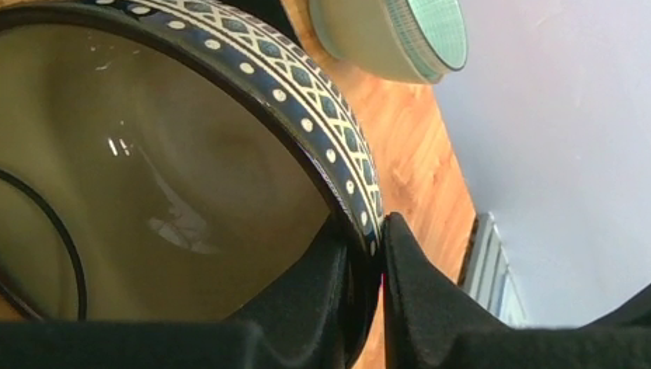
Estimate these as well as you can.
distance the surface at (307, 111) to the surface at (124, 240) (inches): 3.4
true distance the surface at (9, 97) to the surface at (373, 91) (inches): 13.1
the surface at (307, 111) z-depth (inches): 4.7
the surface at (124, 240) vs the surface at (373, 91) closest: surface at (124, 240)
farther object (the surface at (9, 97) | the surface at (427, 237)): surface at (427, 237)
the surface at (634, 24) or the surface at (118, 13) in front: surface at (118, 13)
